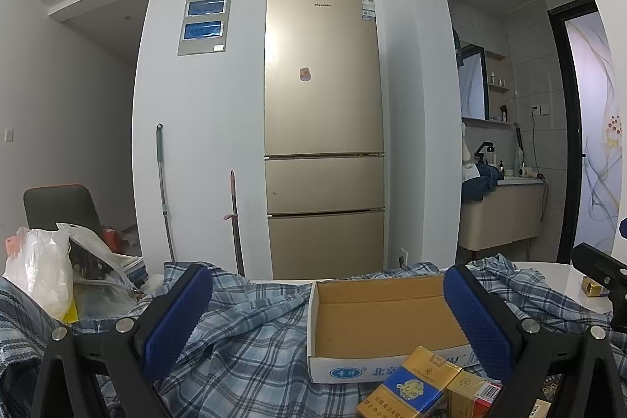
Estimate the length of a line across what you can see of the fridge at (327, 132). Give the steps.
True size ≈ 51.8 cm
Edges: (265, 133), (383, 132)
Size in pixels = sqrt((383 - 265)^2 + (133 - 132)^2) = 118 px
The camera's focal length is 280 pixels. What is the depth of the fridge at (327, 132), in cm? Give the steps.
Distance = focal length * true size / size in pixels = 280 * 51.8 / 118 = 122.9 cm
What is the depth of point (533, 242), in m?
1.788
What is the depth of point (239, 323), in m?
0.315
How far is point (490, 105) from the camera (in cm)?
187.4
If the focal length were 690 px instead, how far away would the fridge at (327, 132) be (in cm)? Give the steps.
Distance = focal length * true size / size in pixels = 690 * 51.8 / 118 = 302.9 cm
